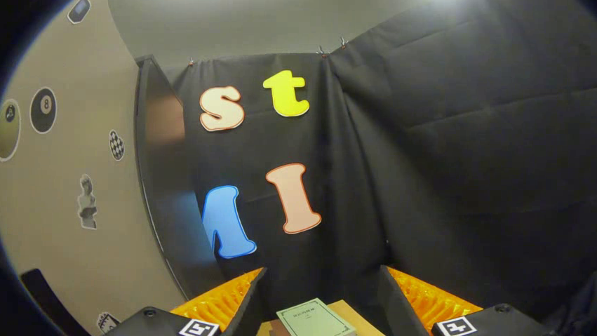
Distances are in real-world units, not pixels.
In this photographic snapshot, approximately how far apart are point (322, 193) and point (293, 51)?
87.7 cm

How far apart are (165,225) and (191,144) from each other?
0.53 metres

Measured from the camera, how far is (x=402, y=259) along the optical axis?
0.74 m

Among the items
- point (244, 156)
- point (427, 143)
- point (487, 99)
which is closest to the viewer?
point (487, 99)

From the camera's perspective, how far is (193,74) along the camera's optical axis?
830 millimetres

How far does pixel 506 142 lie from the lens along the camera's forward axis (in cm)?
44.0

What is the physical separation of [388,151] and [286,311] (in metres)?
0.75

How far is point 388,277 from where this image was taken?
117 millimetres

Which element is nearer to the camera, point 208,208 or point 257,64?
point 208,208

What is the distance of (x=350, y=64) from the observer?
3.144 ft

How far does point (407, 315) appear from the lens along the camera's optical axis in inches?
2.93

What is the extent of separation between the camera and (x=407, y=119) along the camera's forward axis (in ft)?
2.37

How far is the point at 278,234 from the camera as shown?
82.1 cm

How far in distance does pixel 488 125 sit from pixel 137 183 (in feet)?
2.78

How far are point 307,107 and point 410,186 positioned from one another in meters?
0.59

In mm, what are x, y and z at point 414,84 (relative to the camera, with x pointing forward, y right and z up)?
(687, 409, 352)

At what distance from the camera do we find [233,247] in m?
0.74

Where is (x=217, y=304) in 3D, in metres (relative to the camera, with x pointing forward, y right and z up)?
(0.095, -0.047, -0.082)

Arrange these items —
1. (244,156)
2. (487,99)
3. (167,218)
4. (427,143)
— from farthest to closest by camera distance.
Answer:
1. (244,156)
2. (427,143)
3. (487,99)
4. (167,218)

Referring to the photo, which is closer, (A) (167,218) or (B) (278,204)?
(A) (167,218)

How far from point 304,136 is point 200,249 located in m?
0.66

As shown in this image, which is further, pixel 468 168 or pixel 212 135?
pixel 212 135

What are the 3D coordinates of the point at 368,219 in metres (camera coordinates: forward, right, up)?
(0.846, 0.278, -0.232)
